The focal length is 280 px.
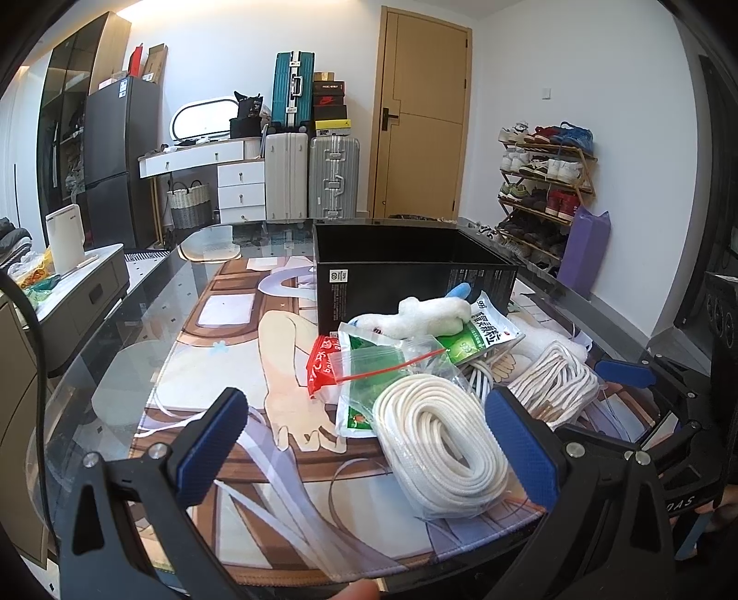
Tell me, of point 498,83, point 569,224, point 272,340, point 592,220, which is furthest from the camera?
point 498,83

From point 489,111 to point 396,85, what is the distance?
2.810 ft

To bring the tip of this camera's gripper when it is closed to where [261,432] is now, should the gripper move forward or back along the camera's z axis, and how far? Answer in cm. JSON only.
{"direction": "forward", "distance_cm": 2.1}

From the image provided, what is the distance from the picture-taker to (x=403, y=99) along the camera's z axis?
2.008 m

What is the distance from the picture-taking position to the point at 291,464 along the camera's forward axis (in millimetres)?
136

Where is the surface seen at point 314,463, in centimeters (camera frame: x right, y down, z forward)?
(-3.0, 8.7, 13.9)

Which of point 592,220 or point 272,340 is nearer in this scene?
point 272,340

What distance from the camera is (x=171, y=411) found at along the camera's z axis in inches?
5.93

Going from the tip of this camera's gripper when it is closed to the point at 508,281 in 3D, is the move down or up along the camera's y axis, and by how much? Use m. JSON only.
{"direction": "up", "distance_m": 0.057}

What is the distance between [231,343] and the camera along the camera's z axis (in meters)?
0.223

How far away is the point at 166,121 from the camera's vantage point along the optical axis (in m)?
1.539

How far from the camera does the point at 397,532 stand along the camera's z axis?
0.105m

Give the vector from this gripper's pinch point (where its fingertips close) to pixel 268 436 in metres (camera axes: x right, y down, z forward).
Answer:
(-0.060, 0.043, 0.020)

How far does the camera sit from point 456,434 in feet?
0.422

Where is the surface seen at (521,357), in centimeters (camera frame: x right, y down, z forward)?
(14.4, 4.7, 23.5)

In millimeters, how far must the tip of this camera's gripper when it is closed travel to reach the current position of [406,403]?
25

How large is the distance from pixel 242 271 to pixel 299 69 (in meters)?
1.901

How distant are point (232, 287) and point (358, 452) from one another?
0.252 metres

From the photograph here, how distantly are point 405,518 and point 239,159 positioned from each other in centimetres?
206.3

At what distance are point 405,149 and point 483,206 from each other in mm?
871

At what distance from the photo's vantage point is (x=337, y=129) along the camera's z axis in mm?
1746

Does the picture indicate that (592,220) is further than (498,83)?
No

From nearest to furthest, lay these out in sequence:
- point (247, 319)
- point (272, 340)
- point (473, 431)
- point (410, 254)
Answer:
point (473, 431), point (272, 340), point (247, 319), point (410, 254)

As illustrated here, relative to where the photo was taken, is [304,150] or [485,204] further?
[485,204]

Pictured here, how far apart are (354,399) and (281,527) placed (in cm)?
8.1

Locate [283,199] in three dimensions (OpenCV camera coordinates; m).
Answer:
(-0.588, -0.752, 1.821)

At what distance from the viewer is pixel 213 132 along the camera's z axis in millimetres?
1660
